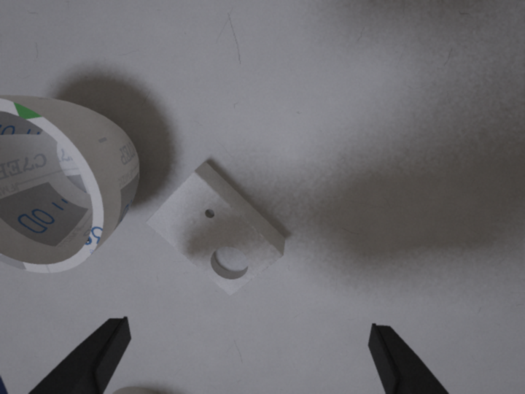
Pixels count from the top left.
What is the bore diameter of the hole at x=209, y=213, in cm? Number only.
0.5
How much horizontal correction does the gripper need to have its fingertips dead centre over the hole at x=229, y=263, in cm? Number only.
1.9
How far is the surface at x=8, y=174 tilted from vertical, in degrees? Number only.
12
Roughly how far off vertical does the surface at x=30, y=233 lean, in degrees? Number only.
7
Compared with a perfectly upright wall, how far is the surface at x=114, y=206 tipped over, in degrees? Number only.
3
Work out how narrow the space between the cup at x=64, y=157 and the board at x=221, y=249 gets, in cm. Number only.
1.1
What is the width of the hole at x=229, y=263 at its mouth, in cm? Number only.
2.1
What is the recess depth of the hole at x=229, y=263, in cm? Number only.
0.7
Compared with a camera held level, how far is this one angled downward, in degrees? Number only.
67
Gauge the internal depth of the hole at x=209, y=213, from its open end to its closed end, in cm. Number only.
0.4
